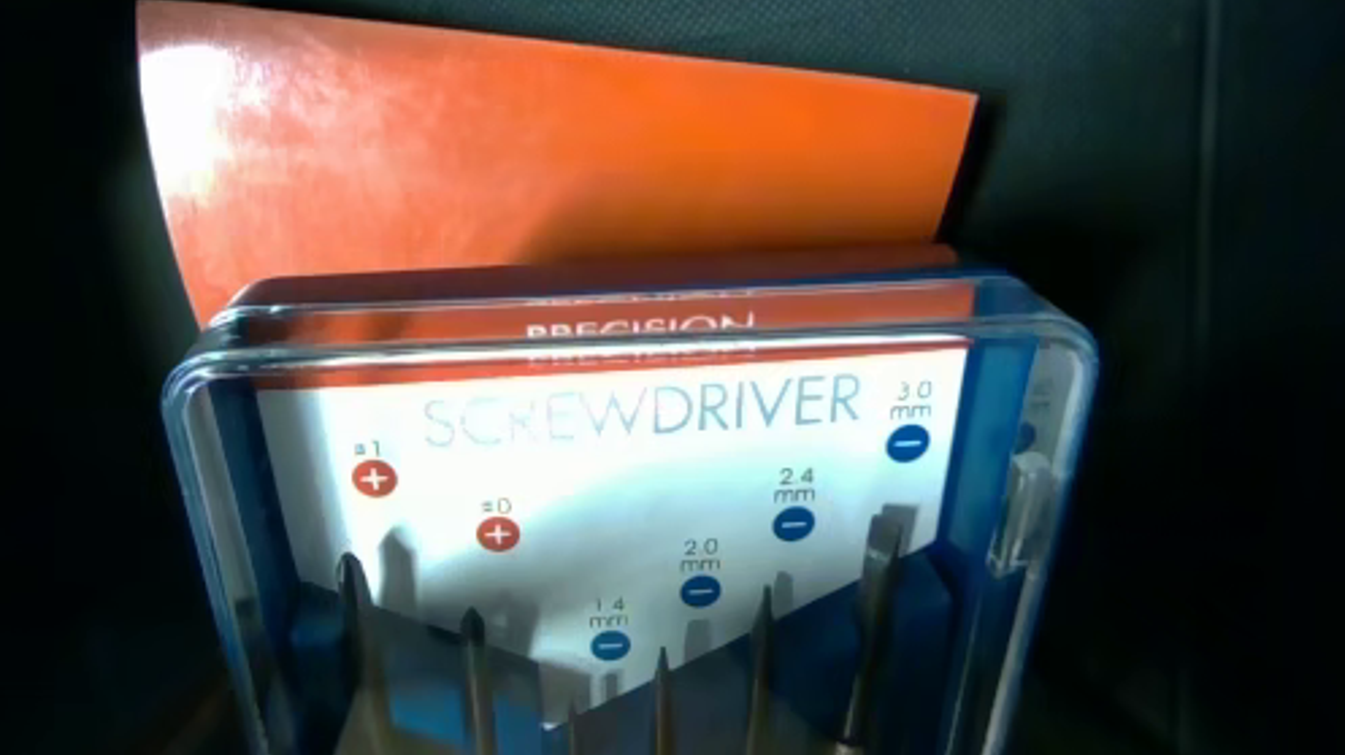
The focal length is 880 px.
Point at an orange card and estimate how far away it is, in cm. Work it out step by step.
Pixel: (377, 147)
Endpoints: (156, 160), (939, 222)
Size in pixels = √((939 − 156)² + (222 − 160)²) = 785 px
Physical size ≈ 9.8 cm
Depth = focal length × physical size ÷ size in pixels = 880 × 9.8 ÷ 785 = 11.0 cm
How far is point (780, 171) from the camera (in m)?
0.104
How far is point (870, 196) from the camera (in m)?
0.104
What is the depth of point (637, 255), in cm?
10.9
